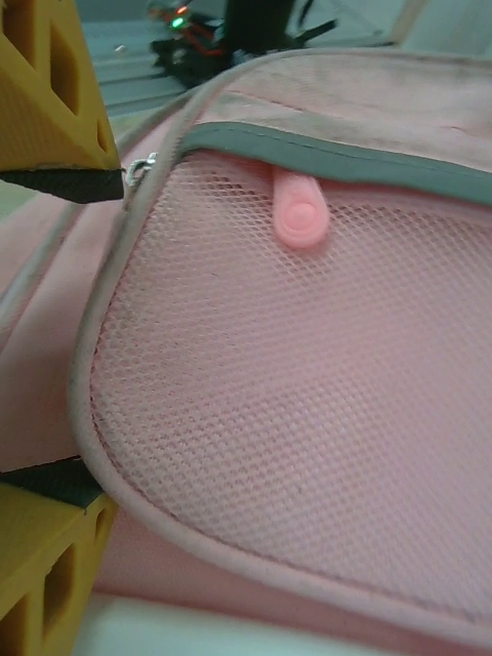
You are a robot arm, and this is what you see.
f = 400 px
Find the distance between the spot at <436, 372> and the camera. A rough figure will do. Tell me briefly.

Roughly 89 mm.

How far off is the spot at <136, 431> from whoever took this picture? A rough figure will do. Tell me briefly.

Approximately 84 mm.

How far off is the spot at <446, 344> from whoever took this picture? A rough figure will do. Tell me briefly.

I'd say 90 mm.

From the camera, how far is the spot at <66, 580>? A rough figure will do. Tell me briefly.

Its depth is about 70 mm.

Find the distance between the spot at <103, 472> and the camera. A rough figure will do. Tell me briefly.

Looks like 83 mm.

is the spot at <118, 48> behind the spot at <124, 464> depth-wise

yes

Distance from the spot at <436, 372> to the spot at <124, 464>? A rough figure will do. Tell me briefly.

Looks like 70 mm.

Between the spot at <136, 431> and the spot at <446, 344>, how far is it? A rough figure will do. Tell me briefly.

Roughly 70 mm.

